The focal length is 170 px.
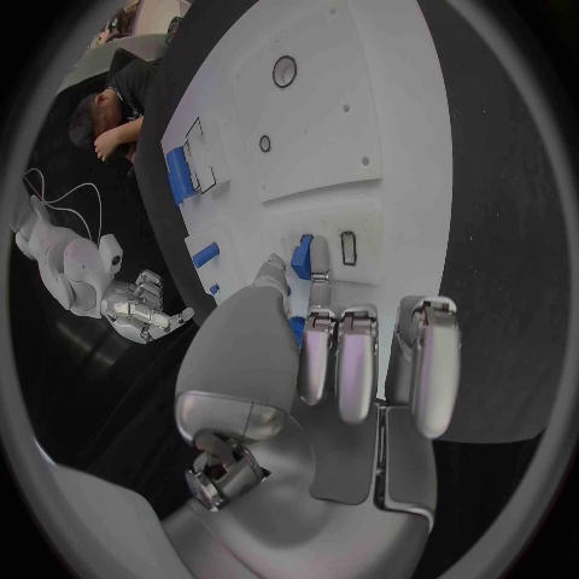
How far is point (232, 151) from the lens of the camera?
0.501ft

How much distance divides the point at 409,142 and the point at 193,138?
0.225 meters

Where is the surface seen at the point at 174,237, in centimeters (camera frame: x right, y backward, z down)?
(-30.5, -35.7, -11.1)

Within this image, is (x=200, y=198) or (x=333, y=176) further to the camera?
(x=200, y=198)

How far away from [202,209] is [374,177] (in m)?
0.247

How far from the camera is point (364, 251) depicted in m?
0.121

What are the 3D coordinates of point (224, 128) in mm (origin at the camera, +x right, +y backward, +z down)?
(-75, -143, -147)

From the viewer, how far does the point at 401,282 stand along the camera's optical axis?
0.121m

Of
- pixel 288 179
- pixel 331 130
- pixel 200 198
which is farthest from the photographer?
pixel 200 198

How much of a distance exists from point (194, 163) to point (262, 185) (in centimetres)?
11.6

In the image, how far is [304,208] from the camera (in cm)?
14.2

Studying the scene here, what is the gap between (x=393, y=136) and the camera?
0.078m

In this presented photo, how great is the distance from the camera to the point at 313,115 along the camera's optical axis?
92 millimetres

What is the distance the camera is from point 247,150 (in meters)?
0.133

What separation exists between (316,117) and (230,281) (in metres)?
0.207

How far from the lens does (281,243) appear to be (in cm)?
16.5

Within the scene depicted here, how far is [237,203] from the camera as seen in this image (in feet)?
0.602

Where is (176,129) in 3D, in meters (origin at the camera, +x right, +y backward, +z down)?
(-0.192, -0.184, -0.216)

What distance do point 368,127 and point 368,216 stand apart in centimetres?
5.1

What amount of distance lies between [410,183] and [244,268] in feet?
0.690

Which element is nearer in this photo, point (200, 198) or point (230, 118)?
point (230, 118)

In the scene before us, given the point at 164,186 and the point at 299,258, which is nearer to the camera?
the point at 299,258

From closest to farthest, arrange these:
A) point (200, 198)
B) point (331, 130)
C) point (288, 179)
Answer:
point (331, 130) → point (288, 179) → point (200, 198)
